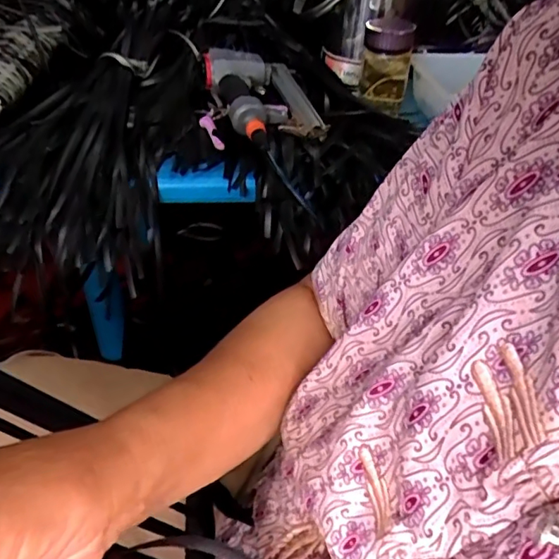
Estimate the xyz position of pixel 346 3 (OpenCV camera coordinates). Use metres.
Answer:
(0.114, -0.473, 0.908)

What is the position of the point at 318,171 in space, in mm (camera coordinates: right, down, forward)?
(52, -144, 712)

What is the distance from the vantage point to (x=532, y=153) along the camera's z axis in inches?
8.19

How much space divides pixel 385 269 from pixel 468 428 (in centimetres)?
11.8

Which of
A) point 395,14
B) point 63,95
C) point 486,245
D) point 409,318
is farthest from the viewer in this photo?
point 395,14

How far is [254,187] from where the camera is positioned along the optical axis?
745 millimetres

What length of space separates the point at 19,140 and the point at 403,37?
59.0 centimetres

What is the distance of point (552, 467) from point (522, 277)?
0.064 metres

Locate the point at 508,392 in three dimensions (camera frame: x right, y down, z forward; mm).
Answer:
(78, 38, 183)

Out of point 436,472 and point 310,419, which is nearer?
point 436,472

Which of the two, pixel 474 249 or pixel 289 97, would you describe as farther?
pixel 289 97

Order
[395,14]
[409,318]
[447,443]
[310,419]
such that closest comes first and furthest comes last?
1. [447,443]
2. [409,318]
3. [310,419]
4. [395,14]

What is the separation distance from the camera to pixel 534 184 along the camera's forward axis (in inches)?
8.23

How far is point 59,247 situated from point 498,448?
0.655m

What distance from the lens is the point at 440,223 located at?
253mm

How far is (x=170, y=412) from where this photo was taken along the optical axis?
24.5cm

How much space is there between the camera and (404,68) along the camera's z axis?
0.857 meters

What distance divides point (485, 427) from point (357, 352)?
9.3cm

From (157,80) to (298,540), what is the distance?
80.8cm

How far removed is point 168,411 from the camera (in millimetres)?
244

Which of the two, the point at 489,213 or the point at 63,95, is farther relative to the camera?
the point at 63,95

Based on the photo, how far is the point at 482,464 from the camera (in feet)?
0.600

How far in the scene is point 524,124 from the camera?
0.221 m
